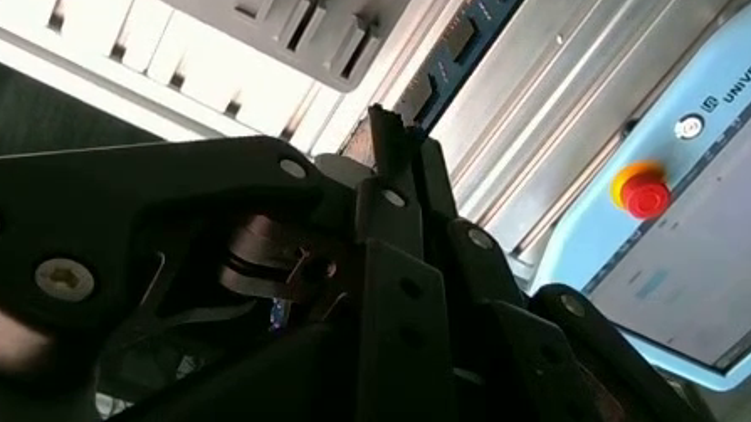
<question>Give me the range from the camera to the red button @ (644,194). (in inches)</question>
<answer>16.5</answer>
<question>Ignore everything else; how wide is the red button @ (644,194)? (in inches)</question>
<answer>1.1</answer>
